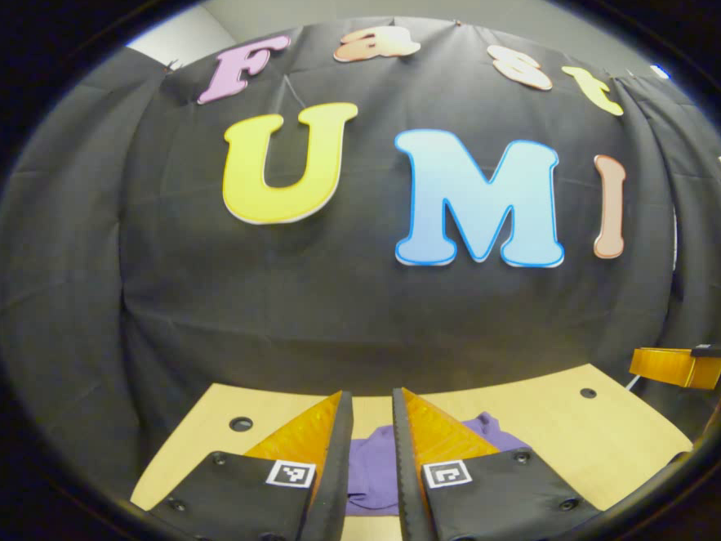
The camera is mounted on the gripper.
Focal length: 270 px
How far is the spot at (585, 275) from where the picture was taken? 49.8 cm
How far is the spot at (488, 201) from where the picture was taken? 50.0 cm
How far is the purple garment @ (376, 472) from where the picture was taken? 32.1 cm
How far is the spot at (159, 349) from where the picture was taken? 65.5 cm
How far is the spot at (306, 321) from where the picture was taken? 59.1 cm
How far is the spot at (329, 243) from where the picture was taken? 56.8 cm
